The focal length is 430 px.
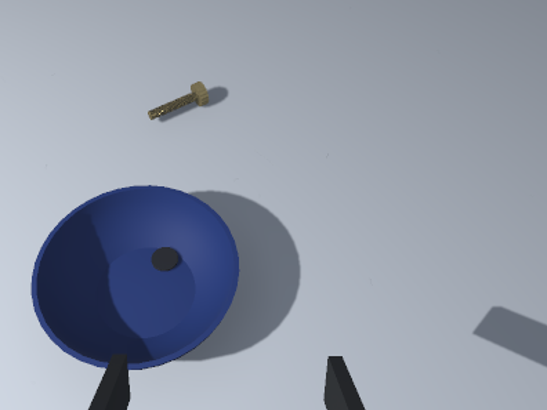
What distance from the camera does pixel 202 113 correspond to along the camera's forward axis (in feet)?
1.22

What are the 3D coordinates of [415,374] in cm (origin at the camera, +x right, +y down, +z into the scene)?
(8.3, 10.2, 25.6)

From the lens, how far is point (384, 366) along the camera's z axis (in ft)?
0.84

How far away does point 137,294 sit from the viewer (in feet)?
0.87

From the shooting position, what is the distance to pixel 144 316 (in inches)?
10.08

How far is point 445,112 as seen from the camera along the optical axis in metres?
0.39

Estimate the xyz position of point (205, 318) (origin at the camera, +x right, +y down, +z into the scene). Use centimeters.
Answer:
(-4.2, 6.9, 24.9)

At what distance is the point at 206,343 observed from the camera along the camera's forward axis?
0.25 meters

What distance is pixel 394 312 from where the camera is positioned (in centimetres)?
27.9

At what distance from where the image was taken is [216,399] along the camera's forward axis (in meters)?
0.23
